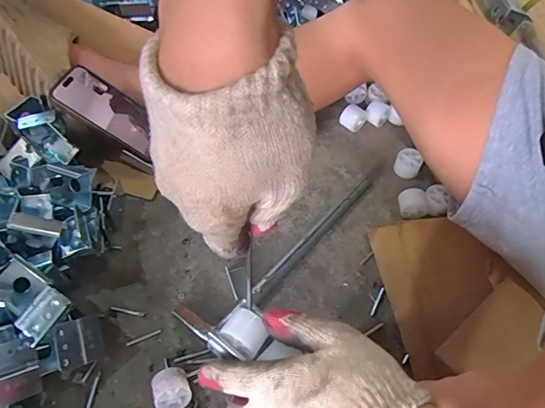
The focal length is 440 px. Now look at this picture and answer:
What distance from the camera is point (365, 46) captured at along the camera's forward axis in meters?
0.540

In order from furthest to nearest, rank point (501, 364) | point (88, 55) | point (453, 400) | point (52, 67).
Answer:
point (88, 55) > point (52, 67) > point (501, 364) > point (453, 400)

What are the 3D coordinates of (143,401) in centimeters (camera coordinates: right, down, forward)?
(-12.9, 19.6, 43.0)

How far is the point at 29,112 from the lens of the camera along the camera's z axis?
557 mm

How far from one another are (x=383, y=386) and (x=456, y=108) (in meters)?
0.330

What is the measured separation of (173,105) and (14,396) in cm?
33.4

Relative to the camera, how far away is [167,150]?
0.676 ft

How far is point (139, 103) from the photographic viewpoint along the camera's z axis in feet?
1.956

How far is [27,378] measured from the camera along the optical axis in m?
0.381

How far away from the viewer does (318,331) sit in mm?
310

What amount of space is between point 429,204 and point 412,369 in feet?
0.681

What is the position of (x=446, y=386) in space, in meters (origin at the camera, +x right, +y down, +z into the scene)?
(0.138, 0.145, 0.345)

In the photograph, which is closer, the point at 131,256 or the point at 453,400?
the point at 453,400

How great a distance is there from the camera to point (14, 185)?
487 millimetres

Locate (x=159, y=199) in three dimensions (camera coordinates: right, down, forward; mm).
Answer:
(-147, -5, 570)

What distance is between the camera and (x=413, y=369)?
1.493ft

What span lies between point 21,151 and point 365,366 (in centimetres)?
45.2

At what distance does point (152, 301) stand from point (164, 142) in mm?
333

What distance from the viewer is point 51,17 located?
0.611 metres

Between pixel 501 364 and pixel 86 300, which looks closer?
pixel 501 364

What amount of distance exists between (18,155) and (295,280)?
1.156ft

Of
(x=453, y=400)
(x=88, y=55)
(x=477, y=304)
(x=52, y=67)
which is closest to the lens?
(x=453, y=400)

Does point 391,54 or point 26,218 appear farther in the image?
point 391,54
